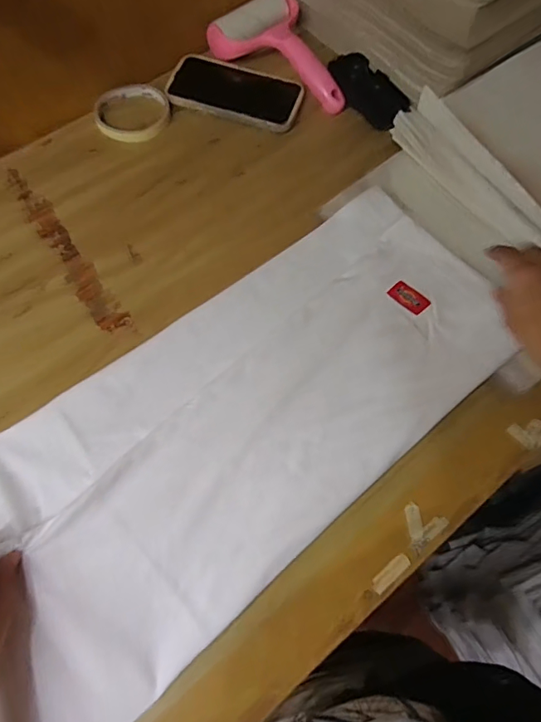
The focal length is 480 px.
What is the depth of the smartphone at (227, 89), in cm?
58.3
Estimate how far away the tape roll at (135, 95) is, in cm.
56.4
